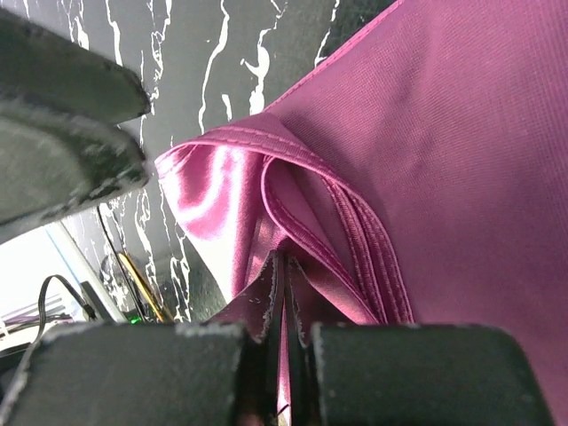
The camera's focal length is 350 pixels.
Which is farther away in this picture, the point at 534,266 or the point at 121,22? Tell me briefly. the point at 121,22
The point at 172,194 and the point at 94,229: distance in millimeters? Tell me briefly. Around 301 millimeters.
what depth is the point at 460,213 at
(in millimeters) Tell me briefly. The camera is 93 millimeters from the point at 460,213.
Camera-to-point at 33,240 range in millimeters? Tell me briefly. The camera is 648 millimeters from the point at 33,240.
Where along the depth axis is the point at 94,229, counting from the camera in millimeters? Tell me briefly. About 382 millimeters.
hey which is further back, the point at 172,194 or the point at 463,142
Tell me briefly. The point at 172,194 is the more distant one.
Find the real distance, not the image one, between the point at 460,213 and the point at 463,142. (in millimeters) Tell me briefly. It's about 19 millimeters.
